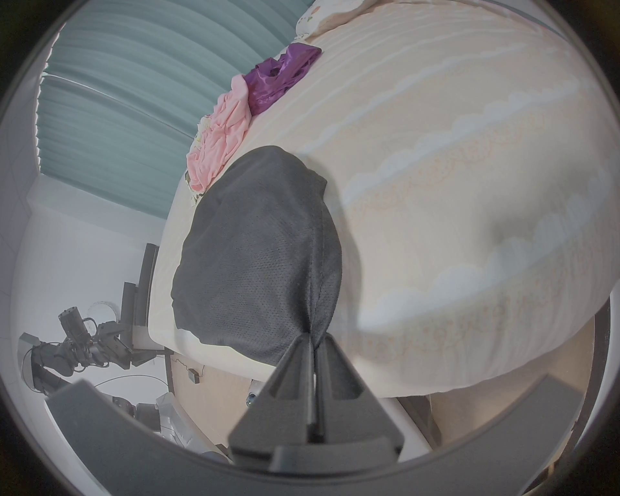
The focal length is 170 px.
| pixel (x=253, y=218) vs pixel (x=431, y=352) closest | pixel (x=431, y=352) |
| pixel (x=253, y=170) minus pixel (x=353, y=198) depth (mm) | 27 |
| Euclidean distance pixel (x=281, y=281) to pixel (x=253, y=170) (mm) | 101 |
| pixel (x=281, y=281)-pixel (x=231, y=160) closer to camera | pixel (x=281, y=281) |
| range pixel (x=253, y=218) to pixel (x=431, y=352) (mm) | 133 |
